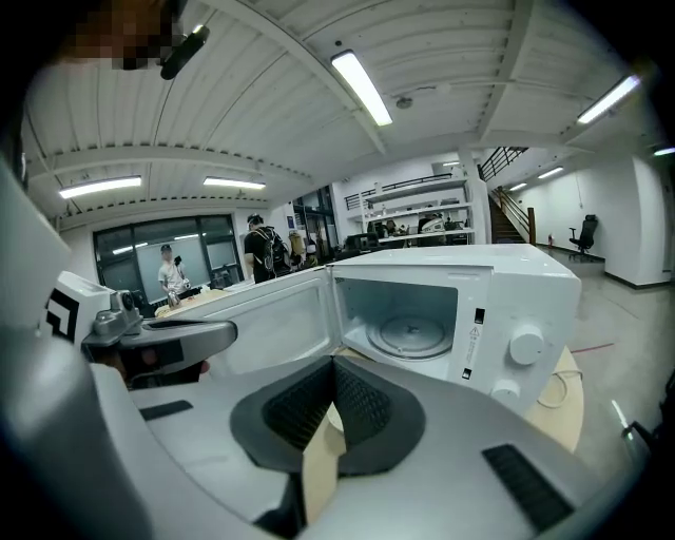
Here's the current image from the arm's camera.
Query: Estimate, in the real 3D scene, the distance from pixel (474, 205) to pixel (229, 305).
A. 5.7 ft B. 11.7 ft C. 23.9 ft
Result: B
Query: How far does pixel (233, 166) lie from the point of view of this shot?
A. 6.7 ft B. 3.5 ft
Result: A
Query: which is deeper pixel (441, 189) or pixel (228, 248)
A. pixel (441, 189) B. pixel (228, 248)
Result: B
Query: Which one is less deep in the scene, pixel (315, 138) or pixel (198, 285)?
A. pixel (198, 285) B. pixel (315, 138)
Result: B
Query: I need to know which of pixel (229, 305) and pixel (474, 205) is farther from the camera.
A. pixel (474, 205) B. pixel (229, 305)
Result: A
